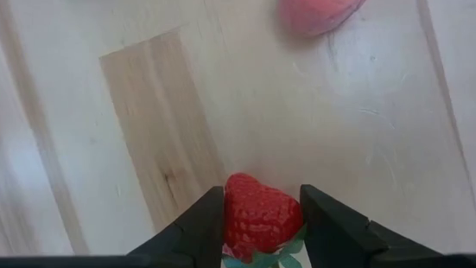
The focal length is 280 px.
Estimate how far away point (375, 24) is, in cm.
11.0
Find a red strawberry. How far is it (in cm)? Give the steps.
Pixel: (263, 220)
Opposite edges: (237, 258), (272, 187)
Apparent span = √((272 - 237)² + (258 - 187)²) = 79 px
True span ≈ 2.8 cm
Depth = focal length · true span / apparent span = 280 · 2.8 / 79 = 9.9 cm
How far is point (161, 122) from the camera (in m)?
0.124
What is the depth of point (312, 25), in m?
0.100
